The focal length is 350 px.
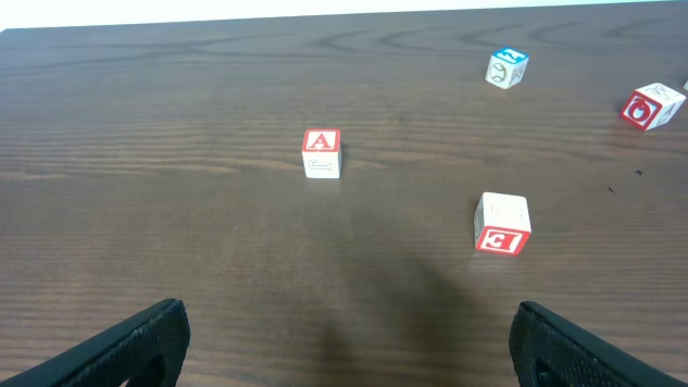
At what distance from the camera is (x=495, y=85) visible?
398 mm

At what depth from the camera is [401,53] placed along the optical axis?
457 millimetres

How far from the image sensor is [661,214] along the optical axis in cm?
26.8

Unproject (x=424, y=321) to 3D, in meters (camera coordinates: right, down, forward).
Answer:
(0.051, 0.080, 0.221)

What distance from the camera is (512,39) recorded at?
18.60 inches

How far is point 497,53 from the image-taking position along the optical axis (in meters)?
0.385

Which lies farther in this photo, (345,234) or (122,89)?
(122,89)

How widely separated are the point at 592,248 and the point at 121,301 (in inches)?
13.12

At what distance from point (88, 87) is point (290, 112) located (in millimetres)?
271

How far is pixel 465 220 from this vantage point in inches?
10.74

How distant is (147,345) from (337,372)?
149mm

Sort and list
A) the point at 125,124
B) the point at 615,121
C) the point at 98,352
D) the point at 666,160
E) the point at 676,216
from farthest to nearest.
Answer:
the point at 125,124, the point at 615,121, the point at 666,160, the point at 676,216, the point at 98,352

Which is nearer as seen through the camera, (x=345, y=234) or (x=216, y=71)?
(x=345, y=234)

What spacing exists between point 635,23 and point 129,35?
2.429ft

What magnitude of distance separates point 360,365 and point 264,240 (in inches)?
4.48

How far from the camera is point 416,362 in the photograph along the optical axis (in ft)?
0.673

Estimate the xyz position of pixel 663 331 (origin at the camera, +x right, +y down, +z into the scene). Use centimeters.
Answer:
(19.4, 8.4, 21.1)

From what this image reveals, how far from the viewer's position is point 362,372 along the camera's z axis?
0.203 m

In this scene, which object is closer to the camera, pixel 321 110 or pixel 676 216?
pixel 676 216

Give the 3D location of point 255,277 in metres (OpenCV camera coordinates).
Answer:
(-0.062, 0.059, 0.247)

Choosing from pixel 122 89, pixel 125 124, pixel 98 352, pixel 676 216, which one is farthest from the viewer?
pixel 122 89

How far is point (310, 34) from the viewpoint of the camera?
0.509m

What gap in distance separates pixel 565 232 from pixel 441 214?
9.2 centimetres
